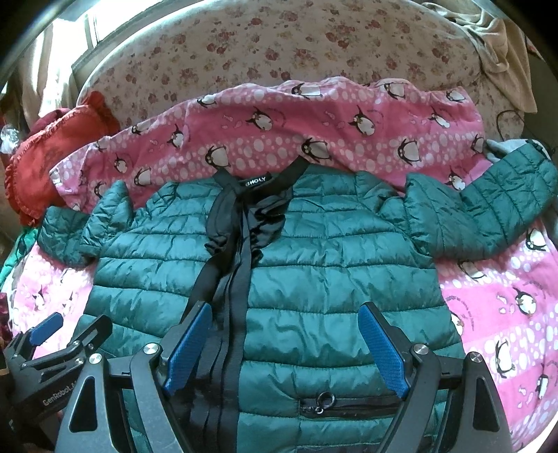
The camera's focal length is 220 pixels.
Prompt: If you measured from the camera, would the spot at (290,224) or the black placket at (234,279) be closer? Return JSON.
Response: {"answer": "black placket at (234,279)"}

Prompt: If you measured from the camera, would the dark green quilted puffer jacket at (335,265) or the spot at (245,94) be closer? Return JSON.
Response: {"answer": "dark green quilted puffer jacket at (335,265)"}

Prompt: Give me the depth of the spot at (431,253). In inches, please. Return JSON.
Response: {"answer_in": 8.0}

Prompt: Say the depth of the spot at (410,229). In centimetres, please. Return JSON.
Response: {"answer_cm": 22.2}

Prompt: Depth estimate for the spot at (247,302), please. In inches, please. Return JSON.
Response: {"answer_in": 7.5}

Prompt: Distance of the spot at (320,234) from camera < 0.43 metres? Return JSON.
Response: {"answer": true}

